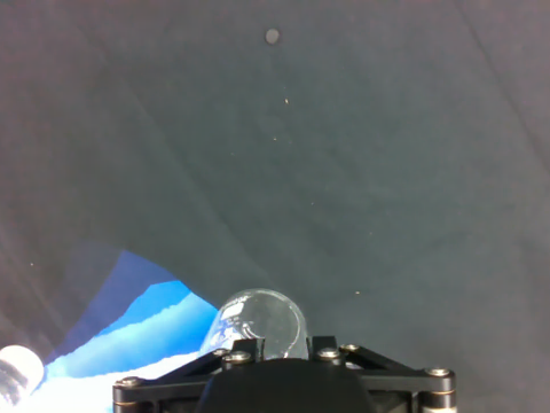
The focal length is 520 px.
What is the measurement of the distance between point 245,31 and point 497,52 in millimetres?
165

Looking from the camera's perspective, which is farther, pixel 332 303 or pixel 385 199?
pixel 332 303

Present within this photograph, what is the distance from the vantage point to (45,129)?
38.8 centimetres

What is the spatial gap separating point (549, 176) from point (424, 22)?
0.14 metres

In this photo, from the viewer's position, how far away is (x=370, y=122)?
35.7 centimetres

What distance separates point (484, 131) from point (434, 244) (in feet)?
0.29

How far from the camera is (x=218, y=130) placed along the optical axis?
372 millimetres

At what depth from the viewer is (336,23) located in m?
0.34

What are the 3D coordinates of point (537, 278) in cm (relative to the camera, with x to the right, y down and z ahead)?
(19.4, 5.3, 37.8)

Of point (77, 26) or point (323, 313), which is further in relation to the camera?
point (323, 313)

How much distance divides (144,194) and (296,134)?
12.4cm

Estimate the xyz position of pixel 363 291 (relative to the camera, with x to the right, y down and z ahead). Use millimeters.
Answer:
(69, 66, 398)

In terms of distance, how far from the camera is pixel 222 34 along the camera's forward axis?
352mm

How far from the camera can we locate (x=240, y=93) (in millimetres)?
362

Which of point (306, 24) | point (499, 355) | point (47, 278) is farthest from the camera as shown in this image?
point (47, 278)

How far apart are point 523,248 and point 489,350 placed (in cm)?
8.8

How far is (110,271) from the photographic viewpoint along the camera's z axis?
1.379 feet

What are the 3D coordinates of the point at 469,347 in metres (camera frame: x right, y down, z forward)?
(0.152, 0.110, 0.402)

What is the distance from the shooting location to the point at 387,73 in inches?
13.62

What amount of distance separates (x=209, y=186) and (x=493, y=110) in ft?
0.68

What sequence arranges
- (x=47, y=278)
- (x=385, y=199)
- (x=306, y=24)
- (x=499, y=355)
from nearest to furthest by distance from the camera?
(x=306, y=24), (x=385, y=199), (x=499, y=355), (x=47, y=278)

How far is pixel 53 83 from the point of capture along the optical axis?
14.82 inches

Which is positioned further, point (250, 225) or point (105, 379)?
point (105, 379)
